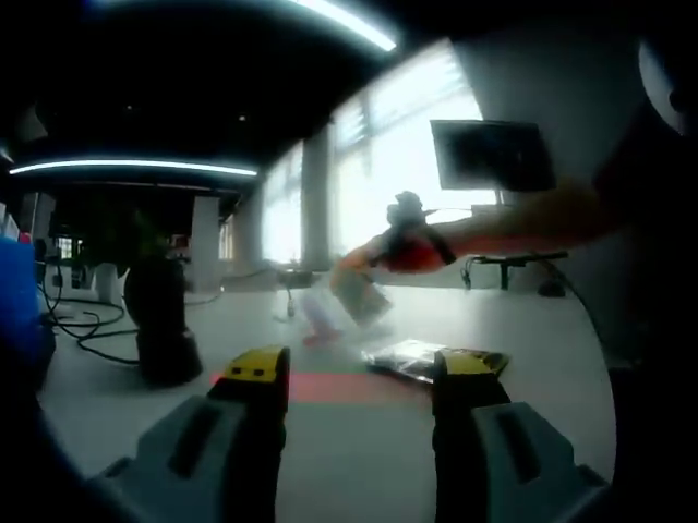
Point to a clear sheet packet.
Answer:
(353, 296)

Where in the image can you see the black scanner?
[159, 321]

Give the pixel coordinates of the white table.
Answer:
(524, 339)

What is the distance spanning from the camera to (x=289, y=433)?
6.05 inches

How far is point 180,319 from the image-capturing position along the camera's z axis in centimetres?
21.7

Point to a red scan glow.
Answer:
(327,389)

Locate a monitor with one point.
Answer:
(488, 156)
